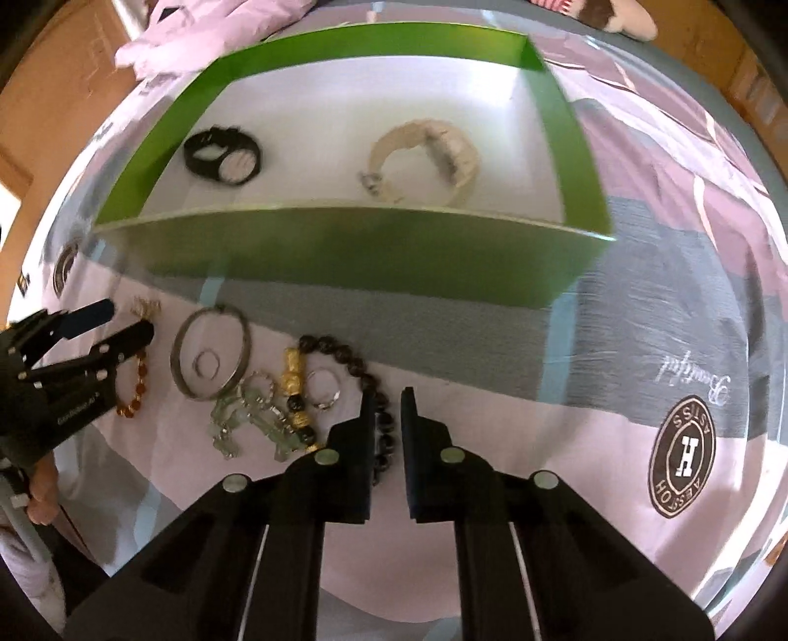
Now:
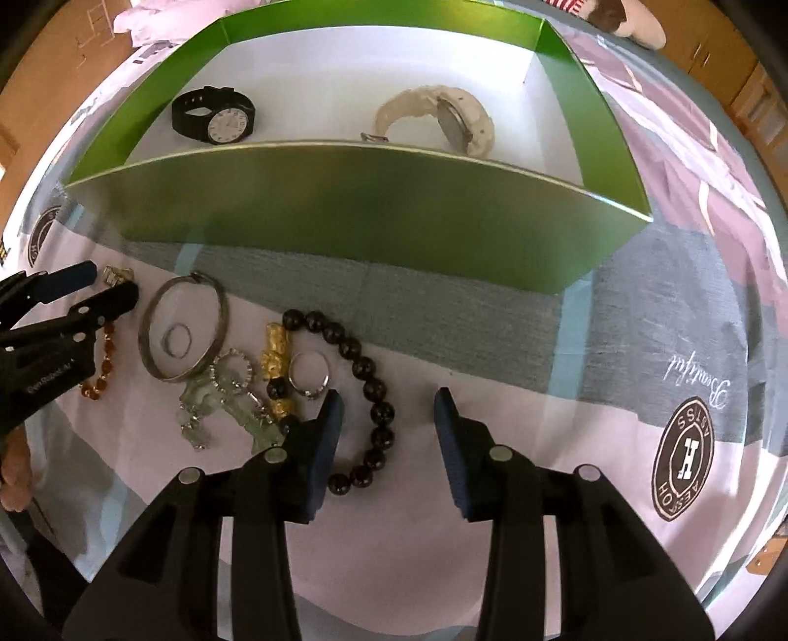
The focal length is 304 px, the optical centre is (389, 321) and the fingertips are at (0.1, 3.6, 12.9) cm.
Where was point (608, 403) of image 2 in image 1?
[596, 406]
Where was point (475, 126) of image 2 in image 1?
[459, 158]
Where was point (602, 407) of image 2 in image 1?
[589, 411]
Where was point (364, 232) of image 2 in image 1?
[365, 267]
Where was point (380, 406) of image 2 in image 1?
[383, 416]
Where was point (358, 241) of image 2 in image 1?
[360, 274]
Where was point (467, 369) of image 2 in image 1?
[461, 380]
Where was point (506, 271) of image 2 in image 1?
[495, 291]
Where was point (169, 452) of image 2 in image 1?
[201, 461]
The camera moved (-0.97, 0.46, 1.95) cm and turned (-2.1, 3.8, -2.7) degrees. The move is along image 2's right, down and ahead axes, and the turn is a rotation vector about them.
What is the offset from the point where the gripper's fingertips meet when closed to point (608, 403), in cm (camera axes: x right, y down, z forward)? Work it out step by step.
Match in image 1: (596, 406)
Lens distortion: too large to triangulate
Depth ≈ 11.3 cm
Right of the camera ≈ 10.4 cm
Down from the camera ≈ 3.9 cm
Offset = (right, down, depth) - fingertips = (10.4, 3.9, 11.3) - (0.1, 3.6, 12.9) = (10.3, 0.3, -1.6) cm
Would the fingertips close on that exact spot? no
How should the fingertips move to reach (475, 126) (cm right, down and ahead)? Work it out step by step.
Match in image 1: (459, 158)
Lens distortion: too large to triangulate
Depth ≈ 12.2 cm
Right of the camera ≈ 4.2 cm
Down from the camera ≈ -9.5 cm
Offset = (right, down, depth) - fingertips = (4.2, -9.5, 12.2) - (0.1, 3.6, 12.9) = (4.1, -13.1, -0.7) cm
Would the fingertips close on that exact spot? no
